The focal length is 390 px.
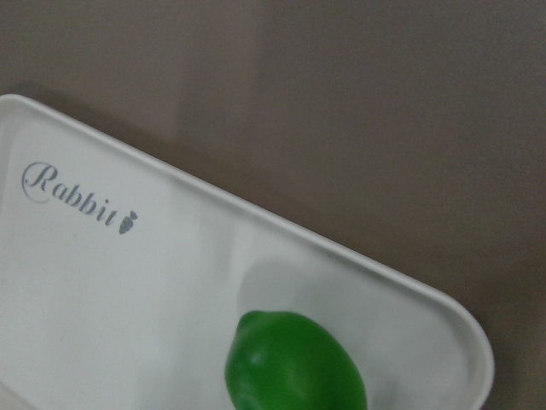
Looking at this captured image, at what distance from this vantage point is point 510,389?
17.3 centimetres

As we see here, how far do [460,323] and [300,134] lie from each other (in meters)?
0.108

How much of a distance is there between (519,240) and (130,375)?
0.225 m

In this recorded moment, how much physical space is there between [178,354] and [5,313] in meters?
0.140

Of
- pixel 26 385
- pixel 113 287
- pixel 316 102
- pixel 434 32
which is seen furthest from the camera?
pixel 26 385

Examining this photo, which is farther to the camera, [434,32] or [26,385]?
[26,385]

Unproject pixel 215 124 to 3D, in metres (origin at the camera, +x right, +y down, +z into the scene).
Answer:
(-0.030, -0.040, 0.200)

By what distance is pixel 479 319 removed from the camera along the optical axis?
0.173 meters

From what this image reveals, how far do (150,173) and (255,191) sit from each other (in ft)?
0.200

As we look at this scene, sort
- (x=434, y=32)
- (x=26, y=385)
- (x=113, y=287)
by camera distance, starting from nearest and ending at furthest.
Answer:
(x=434, y=32), (x=113, y=287), (x=26, y=385)

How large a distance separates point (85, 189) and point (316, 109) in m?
0.144

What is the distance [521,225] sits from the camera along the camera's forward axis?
161 millimetres

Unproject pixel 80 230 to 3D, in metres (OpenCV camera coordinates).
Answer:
(-0.117, 0.016, 0.238)

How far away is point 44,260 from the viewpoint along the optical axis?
25.2 cm

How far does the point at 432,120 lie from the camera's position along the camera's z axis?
6.54 inches

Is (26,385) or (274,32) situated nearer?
(274,32)

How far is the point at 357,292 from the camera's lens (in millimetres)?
186

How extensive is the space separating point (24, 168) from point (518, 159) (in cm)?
26.9

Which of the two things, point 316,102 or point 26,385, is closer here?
point 316,102

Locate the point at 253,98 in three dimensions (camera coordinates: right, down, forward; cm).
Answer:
(-1.0, -5.1, 19.1)

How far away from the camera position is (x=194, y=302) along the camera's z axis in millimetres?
218

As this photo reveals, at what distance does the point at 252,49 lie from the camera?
187mm

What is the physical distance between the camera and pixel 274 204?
0.642ft
